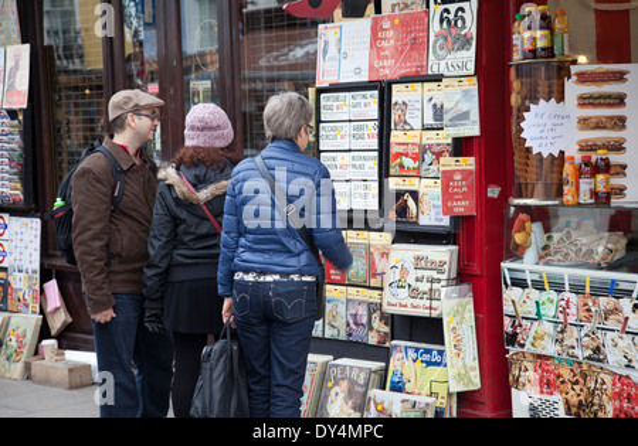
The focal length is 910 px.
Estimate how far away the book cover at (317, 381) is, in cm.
552.7
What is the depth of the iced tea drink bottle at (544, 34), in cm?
482.4
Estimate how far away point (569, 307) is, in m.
4.816
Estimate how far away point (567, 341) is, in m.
4.836
